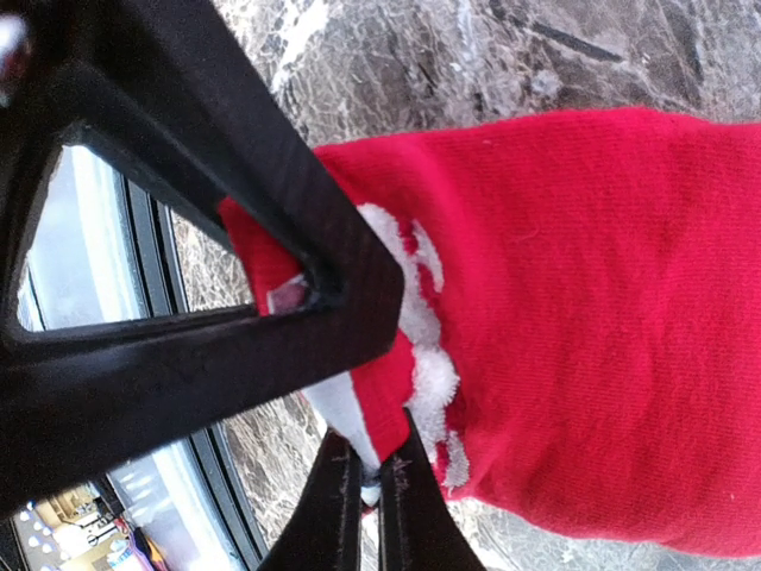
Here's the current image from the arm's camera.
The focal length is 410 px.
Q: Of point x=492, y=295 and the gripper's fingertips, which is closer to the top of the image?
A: Point x=492, y=295.
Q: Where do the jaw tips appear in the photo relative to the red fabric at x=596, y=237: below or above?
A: Below.
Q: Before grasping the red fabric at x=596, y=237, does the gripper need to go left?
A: Nope.
